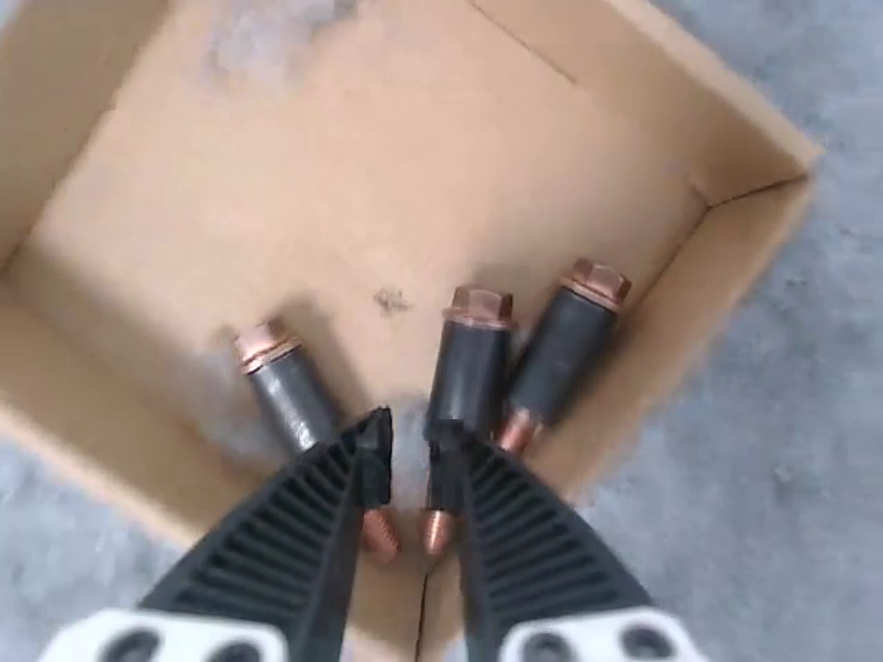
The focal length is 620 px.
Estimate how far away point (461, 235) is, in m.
0.182
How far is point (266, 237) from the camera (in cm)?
18.3
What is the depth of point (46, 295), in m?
0.184
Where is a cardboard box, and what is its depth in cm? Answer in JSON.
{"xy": [451, 141], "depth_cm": 18.0}
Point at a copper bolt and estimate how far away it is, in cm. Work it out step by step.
Location: (589, 279)
Edges: (572, 270), (624, 296)
Size in the image = sqrt((624 - 572)^2 + (296 - 270)^2) = 58 px
Actual size ≈ 1.5 cm
Depth = focal length * actual size / size in the image = 620 * 1.5 / 58 = 16.0 cm
